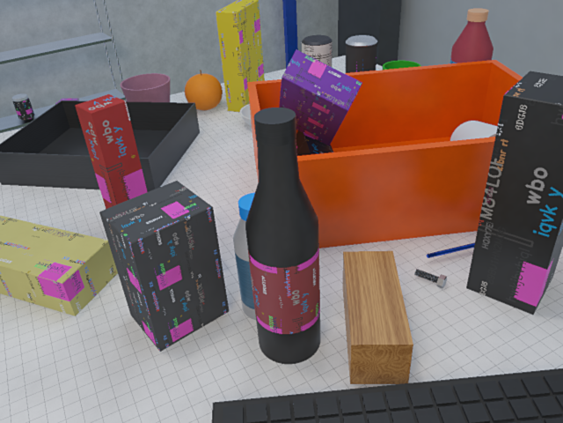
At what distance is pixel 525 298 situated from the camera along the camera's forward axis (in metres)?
0.495

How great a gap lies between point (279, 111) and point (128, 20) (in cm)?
277.2

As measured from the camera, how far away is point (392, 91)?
2.536ft

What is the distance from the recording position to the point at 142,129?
0.917 meters

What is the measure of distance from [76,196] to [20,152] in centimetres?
16.2

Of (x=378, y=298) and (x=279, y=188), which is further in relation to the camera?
(x=378, y=298)

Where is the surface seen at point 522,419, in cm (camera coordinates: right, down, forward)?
(18.6, 16.1, 39.2)

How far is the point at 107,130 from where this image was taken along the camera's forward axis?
22.29 inches

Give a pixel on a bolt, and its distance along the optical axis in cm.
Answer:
(432, 278), 54.1 cm

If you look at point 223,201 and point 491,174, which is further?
point 223,201

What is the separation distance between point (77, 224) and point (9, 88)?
234.4 centimetres

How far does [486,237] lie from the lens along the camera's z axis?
0.491 m

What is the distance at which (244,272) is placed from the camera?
0.484 meters

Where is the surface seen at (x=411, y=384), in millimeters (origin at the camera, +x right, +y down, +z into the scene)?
(108, 144, 425)

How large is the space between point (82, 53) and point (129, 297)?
8.578 ft

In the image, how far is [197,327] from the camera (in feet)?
1.658

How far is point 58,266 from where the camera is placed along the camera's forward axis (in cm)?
52.9

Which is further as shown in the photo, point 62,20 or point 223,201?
point 62,20
